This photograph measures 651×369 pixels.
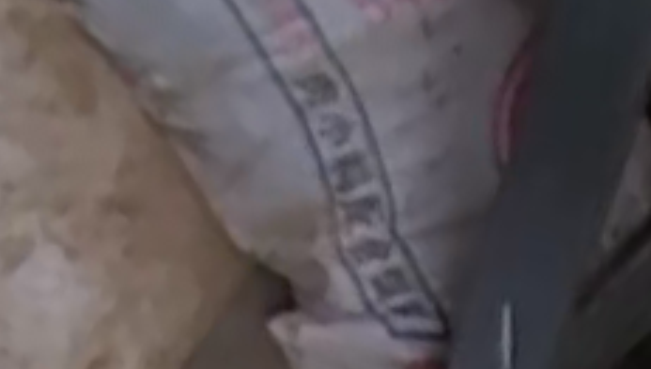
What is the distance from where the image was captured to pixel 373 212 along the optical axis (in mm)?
1242

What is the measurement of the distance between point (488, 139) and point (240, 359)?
320 millimetres

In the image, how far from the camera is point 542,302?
977 mm

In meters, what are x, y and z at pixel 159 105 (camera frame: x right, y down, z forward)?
(-0.134, -0.064, 1.349)

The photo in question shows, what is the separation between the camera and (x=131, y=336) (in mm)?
1408

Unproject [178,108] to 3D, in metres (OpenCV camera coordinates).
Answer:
(-0.116, -0.060, 1.326)

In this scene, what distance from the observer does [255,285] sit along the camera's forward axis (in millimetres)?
1437

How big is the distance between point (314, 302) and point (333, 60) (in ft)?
0.64

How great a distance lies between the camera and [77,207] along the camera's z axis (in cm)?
138.4

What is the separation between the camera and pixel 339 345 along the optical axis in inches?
51.83

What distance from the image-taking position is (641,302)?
1.28 meters

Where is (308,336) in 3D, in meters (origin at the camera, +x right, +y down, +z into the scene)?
(-0.014, 0.121, 1.336)

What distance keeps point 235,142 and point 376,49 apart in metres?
0.13

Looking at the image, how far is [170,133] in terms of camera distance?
1.37 metres

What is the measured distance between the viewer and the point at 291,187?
4.168 ft

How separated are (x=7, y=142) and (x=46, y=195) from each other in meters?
0.06

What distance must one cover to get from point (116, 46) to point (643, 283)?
45.7cm

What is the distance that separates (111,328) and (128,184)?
0.12 metres
